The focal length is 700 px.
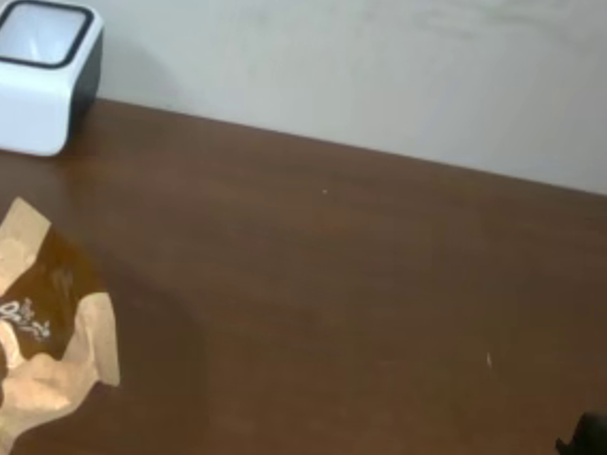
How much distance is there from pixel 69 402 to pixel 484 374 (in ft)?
0.737

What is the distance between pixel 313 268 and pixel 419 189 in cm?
16.6

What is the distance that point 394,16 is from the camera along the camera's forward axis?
22.89 inches

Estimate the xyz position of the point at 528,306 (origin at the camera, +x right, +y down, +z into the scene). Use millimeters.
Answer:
(140, 49, 466)

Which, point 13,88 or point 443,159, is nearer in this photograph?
point 13,88

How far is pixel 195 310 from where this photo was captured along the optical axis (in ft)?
1.287

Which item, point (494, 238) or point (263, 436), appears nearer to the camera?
point (263, 436)

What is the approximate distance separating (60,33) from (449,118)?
1.105ft

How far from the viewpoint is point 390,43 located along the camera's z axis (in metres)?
0.593

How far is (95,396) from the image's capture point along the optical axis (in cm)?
32.3

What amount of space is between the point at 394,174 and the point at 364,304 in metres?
0.193

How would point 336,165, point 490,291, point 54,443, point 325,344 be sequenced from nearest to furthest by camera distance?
point 54,443 < point 325,344 < point 490,291 < point 336,165

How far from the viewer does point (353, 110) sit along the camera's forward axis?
0.623m

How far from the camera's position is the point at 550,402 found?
1.278 feet

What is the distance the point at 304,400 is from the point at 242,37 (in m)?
0.356

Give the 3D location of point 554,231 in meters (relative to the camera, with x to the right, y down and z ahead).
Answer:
(0.189, 0.002, 0.563)

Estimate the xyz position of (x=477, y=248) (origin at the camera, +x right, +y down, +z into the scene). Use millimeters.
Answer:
(121, 14, 516)

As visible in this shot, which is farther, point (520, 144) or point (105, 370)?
point (520, 144)

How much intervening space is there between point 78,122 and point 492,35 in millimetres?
345

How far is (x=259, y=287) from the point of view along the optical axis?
42.5 centimetres

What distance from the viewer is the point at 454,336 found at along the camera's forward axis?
1.386ft

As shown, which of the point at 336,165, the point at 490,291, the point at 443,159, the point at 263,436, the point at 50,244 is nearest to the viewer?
the point at 263,436

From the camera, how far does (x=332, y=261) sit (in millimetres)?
465
